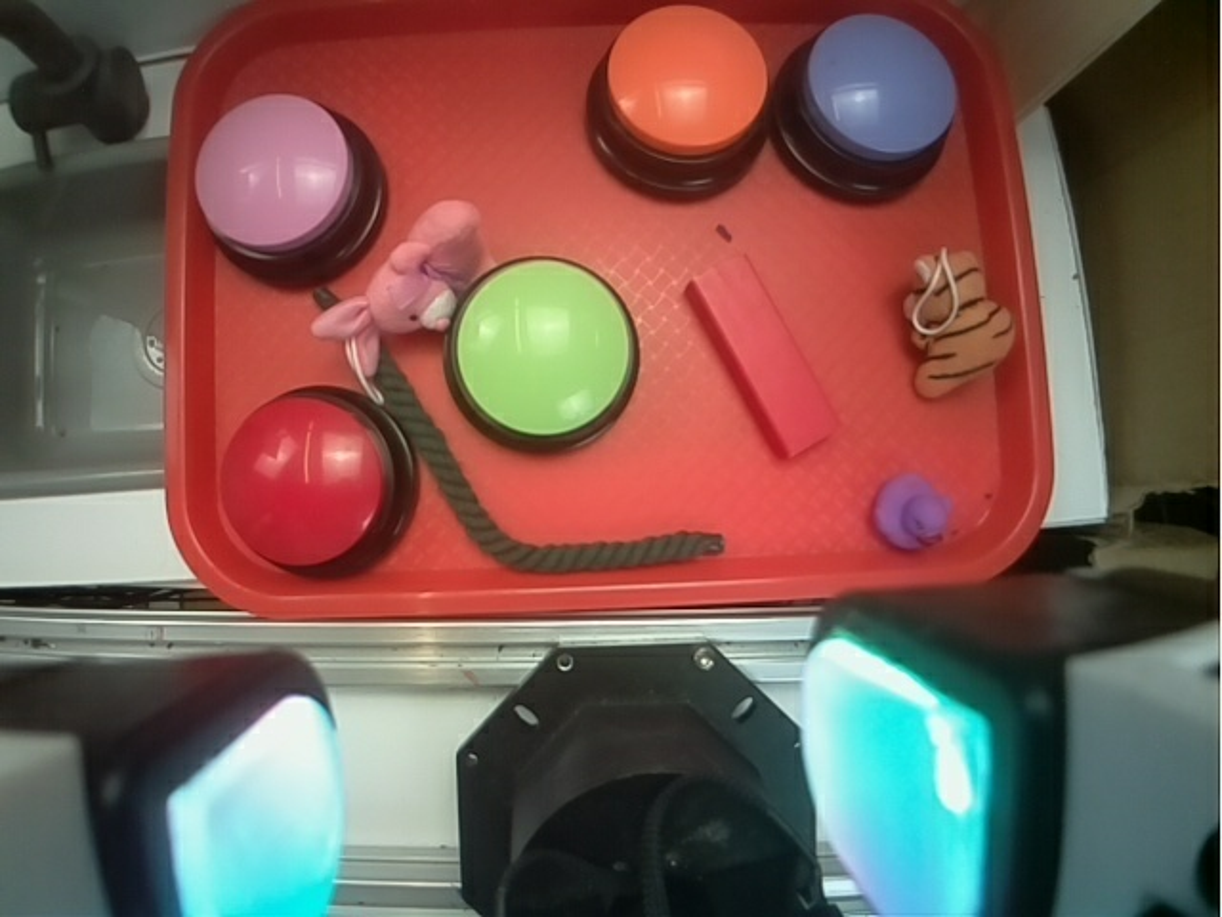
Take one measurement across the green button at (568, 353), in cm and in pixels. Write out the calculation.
True size ≈ 8.4 cm
Edges: (447, 353), (636, 353)
Size in the image = 636 - 447 = 189 px
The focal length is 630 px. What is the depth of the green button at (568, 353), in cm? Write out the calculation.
Depth = focal length · true size / size in the image = 630 · 8.4 / 189 = 28.0 cm
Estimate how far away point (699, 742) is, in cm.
25.4
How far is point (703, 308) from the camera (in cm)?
29.8
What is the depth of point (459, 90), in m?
0.316
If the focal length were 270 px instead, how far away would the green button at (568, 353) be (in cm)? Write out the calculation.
Depth = focal length · true size / size in the image = 270 · 8.4 / 189 = 12.0 cm
